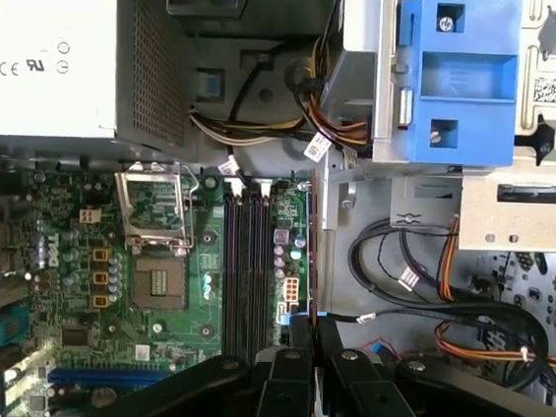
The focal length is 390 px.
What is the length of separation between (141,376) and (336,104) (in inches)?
10.10

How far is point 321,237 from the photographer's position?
31.5 centimetres

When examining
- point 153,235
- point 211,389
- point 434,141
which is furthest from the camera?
point 153,235

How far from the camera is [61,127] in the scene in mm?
162

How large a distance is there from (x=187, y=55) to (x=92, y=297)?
20.0 centimetres

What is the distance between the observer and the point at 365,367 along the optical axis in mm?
108

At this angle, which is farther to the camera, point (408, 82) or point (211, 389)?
point (408, 82)

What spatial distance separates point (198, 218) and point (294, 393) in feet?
0.751

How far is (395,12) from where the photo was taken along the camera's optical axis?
15.5cm

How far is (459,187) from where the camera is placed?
26.0 cm

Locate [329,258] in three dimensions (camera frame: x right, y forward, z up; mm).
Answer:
(43, 321, -41)

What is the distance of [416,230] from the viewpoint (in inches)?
10.49

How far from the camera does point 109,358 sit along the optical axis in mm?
313

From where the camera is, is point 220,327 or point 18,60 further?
point 220,327

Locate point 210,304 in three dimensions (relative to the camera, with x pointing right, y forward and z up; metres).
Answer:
(-0.054, 0.309, -0.077)

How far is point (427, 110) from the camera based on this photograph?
14.8 cm

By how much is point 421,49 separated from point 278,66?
0.180 metres

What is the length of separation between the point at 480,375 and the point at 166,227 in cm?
28.4

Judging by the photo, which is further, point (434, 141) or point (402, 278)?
point (402, 278)

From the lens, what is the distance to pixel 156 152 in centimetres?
22.9

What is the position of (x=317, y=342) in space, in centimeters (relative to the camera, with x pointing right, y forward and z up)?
(1.5, 14.3, -5.0)

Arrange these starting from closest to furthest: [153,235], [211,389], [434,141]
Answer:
1. [211,389]
2. [434,141]
3. [153,235]
